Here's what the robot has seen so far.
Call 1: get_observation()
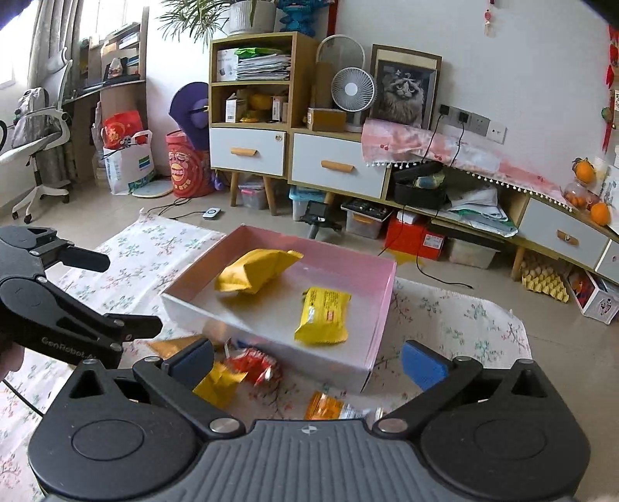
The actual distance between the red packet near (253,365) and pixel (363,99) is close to 104.3 centimeters.
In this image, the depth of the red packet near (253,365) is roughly 25.9 centimeters.
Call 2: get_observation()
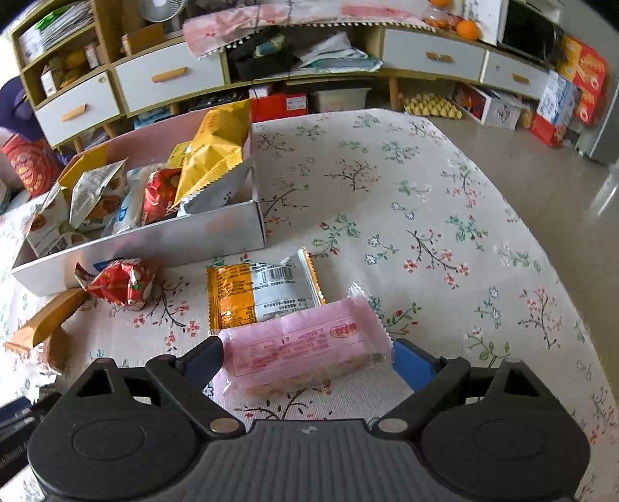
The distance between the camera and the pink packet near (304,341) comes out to 14.3 centimeters.
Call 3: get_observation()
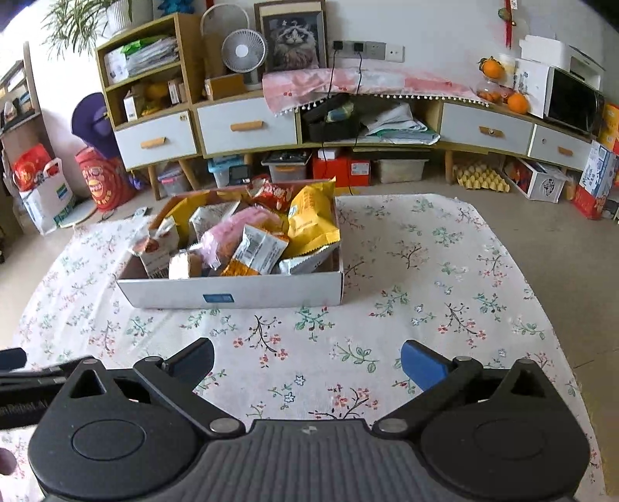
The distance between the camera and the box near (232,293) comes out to 27.9 centimeters.
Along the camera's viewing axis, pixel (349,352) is 25.4 centimeters out.
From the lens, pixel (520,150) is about 93.9 centimeters away.
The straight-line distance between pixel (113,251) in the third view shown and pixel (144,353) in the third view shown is 23.9 centimeters.
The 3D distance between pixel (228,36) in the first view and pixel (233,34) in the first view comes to 4.1 centimeters.
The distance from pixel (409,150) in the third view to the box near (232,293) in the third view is 99.3 centimeters.
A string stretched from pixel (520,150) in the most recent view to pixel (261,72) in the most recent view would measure 117.6 centimeters.
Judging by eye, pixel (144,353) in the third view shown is 26.1 centimeters from the camera.
